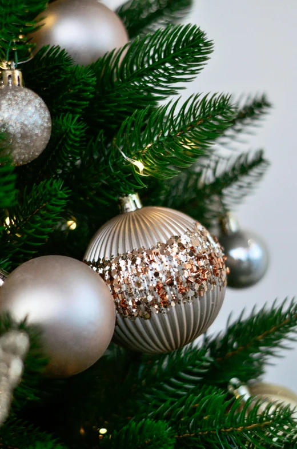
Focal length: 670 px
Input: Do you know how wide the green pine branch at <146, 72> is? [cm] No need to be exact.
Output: The green pine branch at <146, 72>: about 4 cm.
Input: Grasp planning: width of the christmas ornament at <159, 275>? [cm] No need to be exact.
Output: I'd estimate 9 cm.
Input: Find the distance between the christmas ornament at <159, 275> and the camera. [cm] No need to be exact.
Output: The camera is 36 cm from the christmas ornament at <159, 275>.
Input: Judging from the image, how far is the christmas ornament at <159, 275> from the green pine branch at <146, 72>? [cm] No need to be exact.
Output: Around 12 cm, point to point.
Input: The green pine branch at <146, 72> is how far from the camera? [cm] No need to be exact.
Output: Approximately 39 cm.
